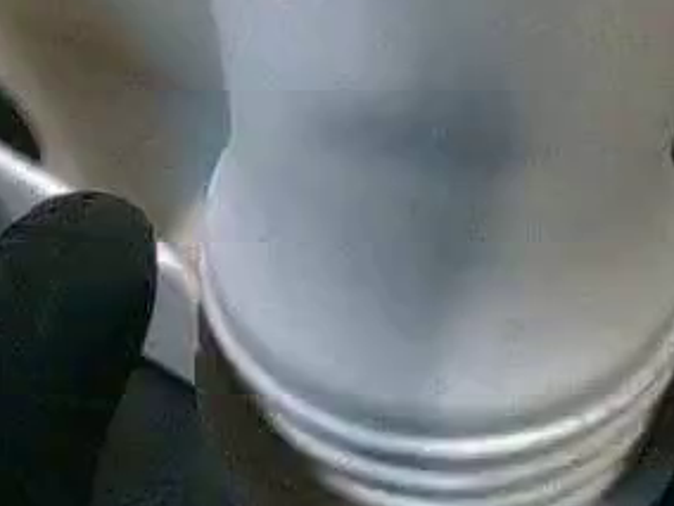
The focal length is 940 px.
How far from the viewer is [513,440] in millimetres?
76

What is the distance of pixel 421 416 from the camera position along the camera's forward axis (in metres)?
0.076

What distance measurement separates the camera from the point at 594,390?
0.076 m

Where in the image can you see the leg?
[456,74]

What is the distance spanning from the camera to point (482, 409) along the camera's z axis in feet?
0.247
